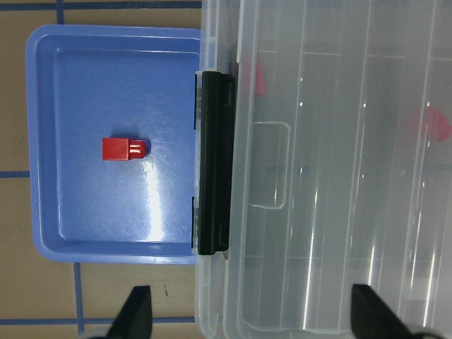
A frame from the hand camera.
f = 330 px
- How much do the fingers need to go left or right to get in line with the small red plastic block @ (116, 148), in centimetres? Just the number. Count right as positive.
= -16.5
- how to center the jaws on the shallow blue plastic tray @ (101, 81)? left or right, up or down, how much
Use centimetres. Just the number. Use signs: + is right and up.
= -19.5, +15.3
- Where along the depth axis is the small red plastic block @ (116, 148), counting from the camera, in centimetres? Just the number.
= 44.9
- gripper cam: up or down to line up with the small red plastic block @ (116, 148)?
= up
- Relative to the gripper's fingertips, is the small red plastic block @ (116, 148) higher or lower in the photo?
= higher
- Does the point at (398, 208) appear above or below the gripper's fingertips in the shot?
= above
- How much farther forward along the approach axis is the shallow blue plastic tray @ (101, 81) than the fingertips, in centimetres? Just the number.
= 32.8
